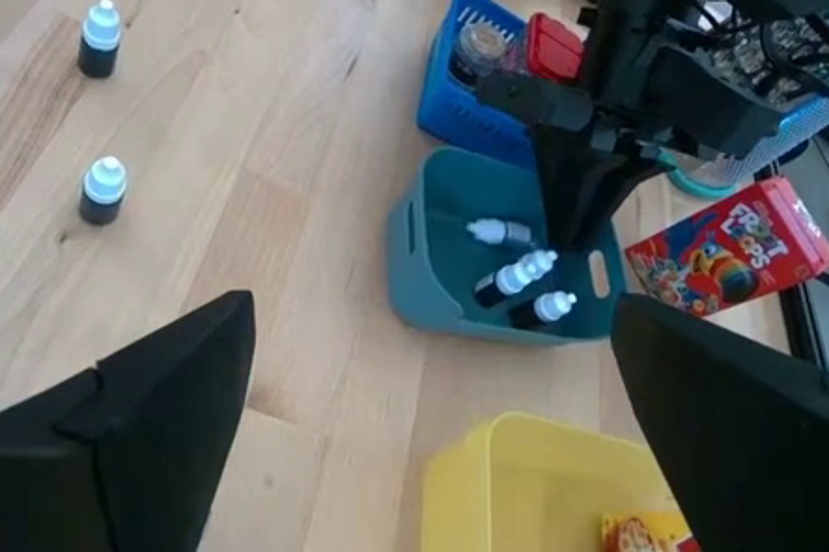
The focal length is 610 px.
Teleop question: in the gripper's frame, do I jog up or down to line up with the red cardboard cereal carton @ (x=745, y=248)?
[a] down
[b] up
[a] down
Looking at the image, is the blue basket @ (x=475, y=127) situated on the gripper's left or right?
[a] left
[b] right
[b] right
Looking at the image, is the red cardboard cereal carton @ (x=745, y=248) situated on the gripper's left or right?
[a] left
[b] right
[b] right
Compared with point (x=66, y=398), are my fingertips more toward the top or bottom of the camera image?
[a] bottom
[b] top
[b] top
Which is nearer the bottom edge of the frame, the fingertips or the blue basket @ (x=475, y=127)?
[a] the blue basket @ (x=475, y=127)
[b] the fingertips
[b] the fingertips
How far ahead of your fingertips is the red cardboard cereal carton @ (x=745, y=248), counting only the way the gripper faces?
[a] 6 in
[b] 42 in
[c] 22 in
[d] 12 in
[d] 12 in
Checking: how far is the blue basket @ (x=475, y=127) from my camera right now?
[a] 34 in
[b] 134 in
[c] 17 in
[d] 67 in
[c] 17 in
